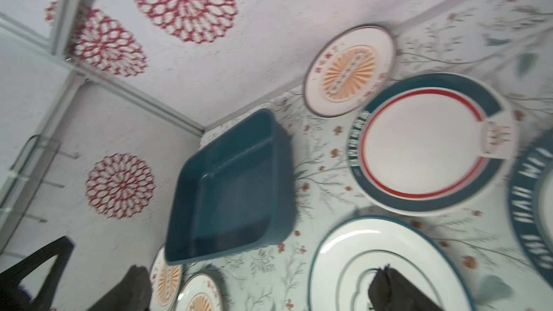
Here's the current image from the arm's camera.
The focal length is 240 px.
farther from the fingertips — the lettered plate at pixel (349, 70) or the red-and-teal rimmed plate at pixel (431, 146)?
the lettered plate
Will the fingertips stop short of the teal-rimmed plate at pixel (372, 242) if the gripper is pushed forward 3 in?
yes
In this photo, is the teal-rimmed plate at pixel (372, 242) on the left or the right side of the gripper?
right
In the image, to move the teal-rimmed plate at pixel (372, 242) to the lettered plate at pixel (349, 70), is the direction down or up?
up
